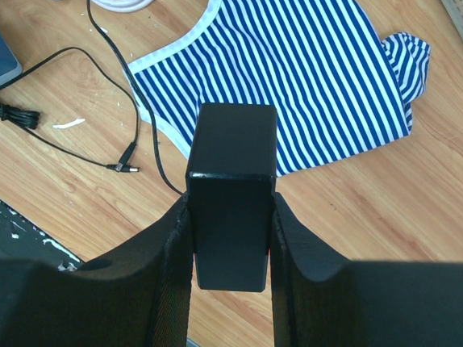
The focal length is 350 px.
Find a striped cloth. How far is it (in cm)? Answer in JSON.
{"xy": [281, 48], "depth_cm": 37.6}
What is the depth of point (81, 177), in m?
0.378
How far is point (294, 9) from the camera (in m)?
0.369
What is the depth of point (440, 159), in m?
0.419
